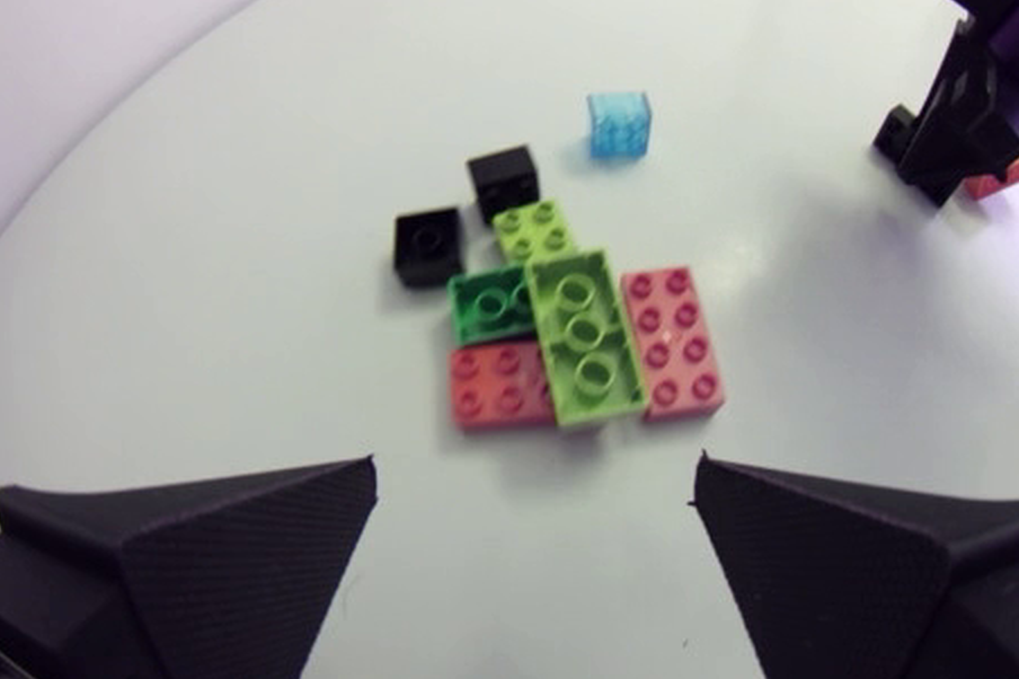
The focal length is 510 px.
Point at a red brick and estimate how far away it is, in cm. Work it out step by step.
Location: (501, 386)
Endpoints: (493, 346), (504, 428)
Apparent size = √((504 - 493)² + (428 - 346)²) = 83 px
Physical size ≈ 3.3 cm
Distance = focal length · physical size / apparent size = 510 · 3.3 / 83 = 20.3 cm
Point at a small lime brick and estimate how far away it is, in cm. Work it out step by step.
Location: (535, 228)
Endpoints: (499, 243), (564, 223)
Apparent size = √((564 - 499)² + (243 - 223)²) = 68 px
Physical size ≈ 3.0 cm
Distance = focal length · physical size / apparent size = 510 · 3.0 / 68 = 22.5 cm
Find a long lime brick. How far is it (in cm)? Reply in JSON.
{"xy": [585, 339], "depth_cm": 18.8}
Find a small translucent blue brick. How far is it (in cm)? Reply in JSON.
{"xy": [618, 125], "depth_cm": 24.6}
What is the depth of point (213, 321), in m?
0.248
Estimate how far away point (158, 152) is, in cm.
32.4
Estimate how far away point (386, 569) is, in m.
0.192
